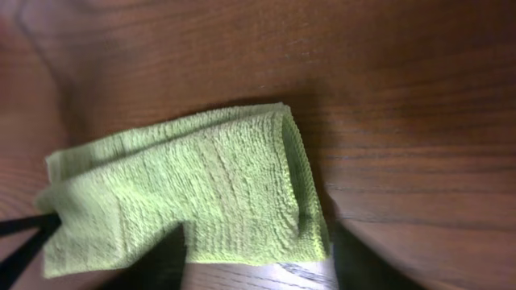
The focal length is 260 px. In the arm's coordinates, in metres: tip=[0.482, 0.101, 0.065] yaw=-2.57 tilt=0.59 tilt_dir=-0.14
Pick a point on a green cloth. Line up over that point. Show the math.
Green cloth: at (206, 170)
Spot straight below the gripper: (305, 199)
Error right in the picture ≈ -0.065 m
Error up in the picture ≈ 0.013 m
Picture right, in the arm's axes = (cos(yaw), sin(yaw)) = (cos(-2.57), sin(-2.57)) = (-0.841, -0.541)
Picture up, in the arm's axes = (-sin(yaw), cos(yaw)) = (0.541, -0.841)
Move = error right × picture right + error up × picture up = -0.065 × (-0.841, -0.541) + 0.013 × (0.541, -0.841) = (0.062, 0.024) m
Goal = tip + move = (0.482, 0.101) + (0.062, 0.024) = (0.544, 0.125) m
Distance to move = √(0.062² + 0.024²) = 0.066 m
Lined up before the move (within 0.02 m)? 0.066 ≥ 0.02, so no
